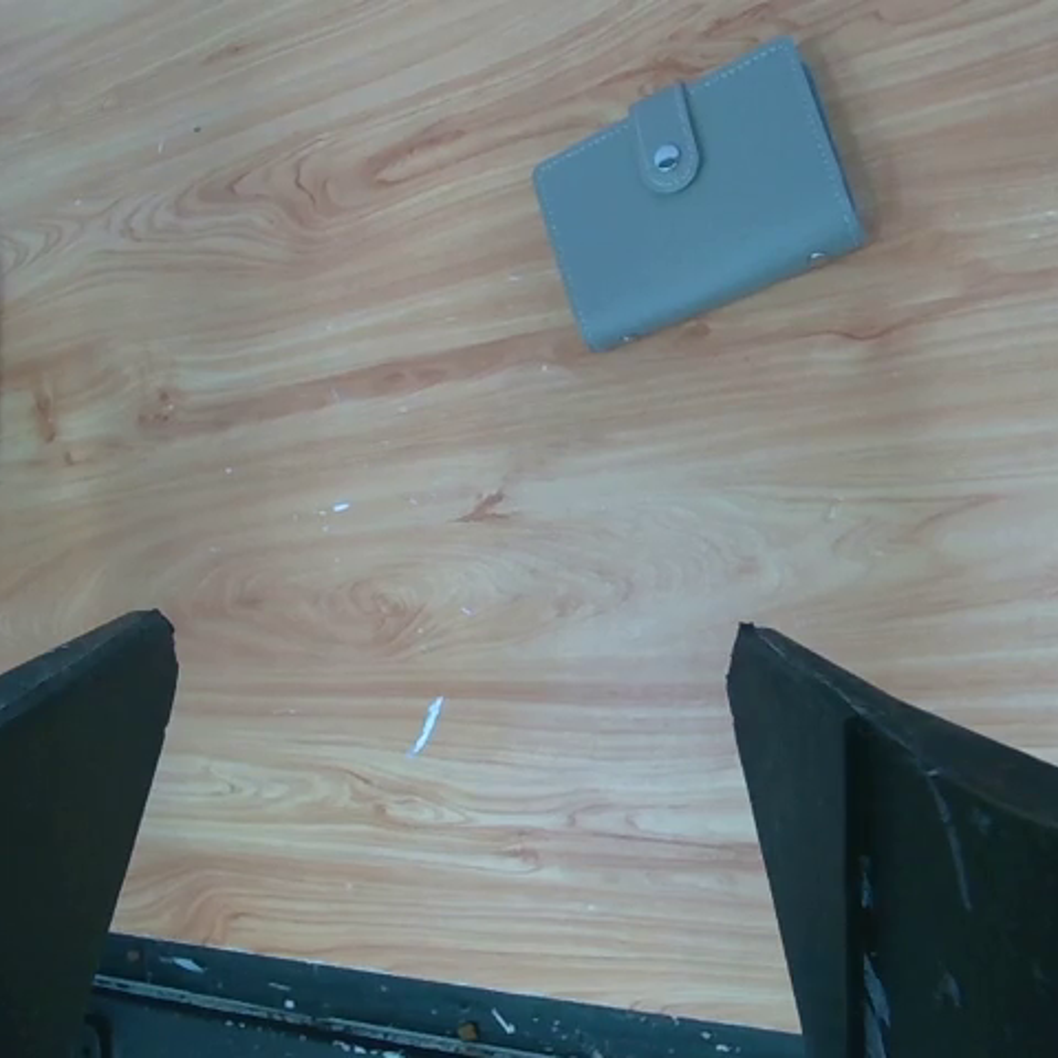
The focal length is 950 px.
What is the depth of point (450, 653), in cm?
40.7
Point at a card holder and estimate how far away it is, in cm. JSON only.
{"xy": [697, 208], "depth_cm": 33.8}
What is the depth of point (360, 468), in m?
0.429
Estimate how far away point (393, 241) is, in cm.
42.0
